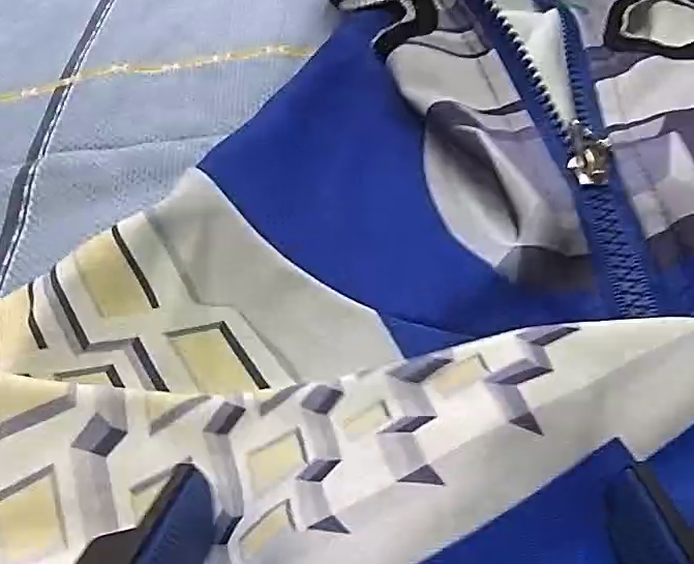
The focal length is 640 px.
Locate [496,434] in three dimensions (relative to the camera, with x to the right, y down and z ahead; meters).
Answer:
(0.027, 0.027, 0.109)

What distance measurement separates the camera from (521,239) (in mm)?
141

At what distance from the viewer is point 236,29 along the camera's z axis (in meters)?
0.239

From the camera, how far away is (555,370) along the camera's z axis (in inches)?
4.56

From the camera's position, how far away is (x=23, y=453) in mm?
119

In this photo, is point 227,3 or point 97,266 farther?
point 227,3

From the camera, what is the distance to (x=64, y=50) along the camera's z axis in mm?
241

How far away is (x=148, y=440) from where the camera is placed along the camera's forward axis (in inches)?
4.88

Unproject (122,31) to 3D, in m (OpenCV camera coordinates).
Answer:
(-0.097, -0.106, 0.245)

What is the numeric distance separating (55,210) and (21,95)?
0.256 feet

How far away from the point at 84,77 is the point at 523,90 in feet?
0.540

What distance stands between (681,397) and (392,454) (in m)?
0.057

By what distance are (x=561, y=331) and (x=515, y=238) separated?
0.101ft

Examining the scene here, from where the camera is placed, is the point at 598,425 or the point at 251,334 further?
the point at 251,334

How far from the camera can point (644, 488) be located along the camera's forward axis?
0.305ft

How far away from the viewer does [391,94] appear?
18.6 centimetres

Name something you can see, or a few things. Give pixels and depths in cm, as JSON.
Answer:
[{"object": "blue zip-up hooded jacket", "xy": [328, 185], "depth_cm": 16.2}]

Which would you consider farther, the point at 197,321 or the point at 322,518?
the point at 197,321
